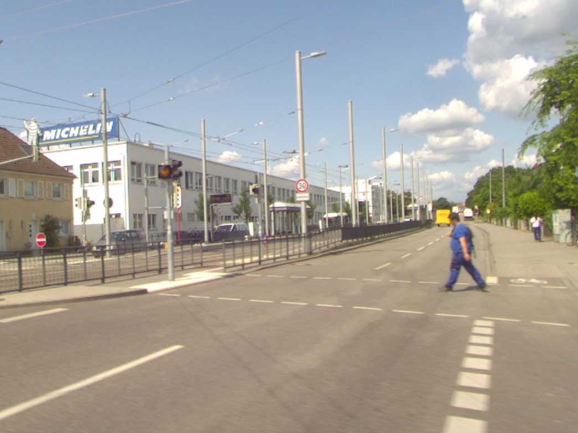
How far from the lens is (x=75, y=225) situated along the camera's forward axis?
167 feet

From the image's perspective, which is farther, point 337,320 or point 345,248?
point 345,248

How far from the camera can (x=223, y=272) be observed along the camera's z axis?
54.6 feet

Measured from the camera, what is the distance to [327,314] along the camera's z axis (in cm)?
949

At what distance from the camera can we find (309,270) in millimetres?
18302

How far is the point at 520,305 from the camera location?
11.1m

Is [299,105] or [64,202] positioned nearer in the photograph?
[299,105]

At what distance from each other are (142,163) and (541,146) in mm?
39168

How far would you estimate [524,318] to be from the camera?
975 centimetres

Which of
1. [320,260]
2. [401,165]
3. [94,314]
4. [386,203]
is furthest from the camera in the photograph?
[401,165]

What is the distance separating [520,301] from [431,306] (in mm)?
2082

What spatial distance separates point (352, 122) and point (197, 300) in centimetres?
2655

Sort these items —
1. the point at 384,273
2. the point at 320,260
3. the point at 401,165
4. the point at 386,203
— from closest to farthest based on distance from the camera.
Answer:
the point at 384,273, the point at 320,260, the point at 386,203, the point at 401,165

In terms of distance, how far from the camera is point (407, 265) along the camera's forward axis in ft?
66.9

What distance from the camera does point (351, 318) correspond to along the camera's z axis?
9100mm

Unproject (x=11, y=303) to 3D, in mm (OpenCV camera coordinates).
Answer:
(-4957, 1515, 9169)

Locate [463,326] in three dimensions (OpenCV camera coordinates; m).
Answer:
(2.54, 1.58, 8.63)

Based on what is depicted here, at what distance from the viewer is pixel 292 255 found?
2242cm

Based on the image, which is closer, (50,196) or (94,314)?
(94,314)

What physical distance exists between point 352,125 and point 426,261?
49.7ft

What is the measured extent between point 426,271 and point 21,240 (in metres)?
31.0

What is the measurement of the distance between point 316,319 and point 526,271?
10.7 metres

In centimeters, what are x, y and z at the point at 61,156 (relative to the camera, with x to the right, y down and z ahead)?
(-2420, -619, 5527)
